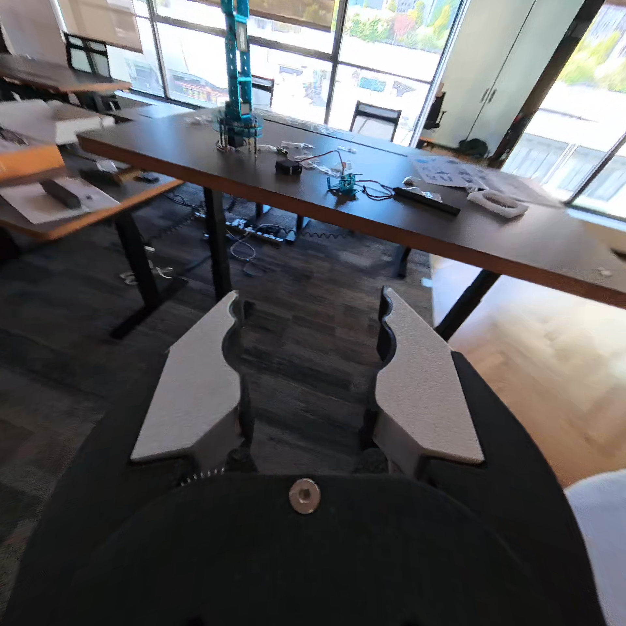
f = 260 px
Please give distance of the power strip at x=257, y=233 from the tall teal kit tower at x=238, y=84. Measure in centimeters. 176.7 centimeters.
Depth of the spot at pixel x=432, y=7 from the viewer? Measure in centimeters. 268.5 centimeters.
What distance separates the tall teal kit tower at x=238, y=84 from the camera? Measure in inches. 22.2 inches.
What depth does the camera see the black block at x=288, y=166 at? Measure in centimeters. 59.5 centimeters.
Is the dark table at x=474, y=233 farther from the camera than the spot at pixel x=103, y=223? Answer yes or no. No.
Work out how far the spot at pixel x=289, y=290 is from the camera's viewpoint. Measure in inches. 75.9 inches.
